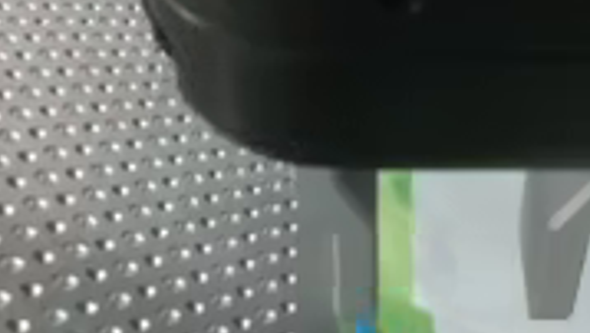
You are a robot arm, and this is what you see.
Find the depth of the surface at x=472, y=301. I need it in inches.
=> 19.6 in
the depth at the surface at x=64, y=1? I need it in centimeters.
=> 56.5 cm
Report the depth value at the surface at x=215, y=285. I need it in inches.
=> 16.4 in
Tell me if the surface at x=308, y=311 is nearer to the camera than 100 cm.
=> yes
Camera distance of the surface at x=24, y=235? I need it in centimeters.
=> 39.8 cm
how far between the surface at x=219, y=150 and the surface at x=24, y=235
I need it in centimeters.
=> 13.3 cm
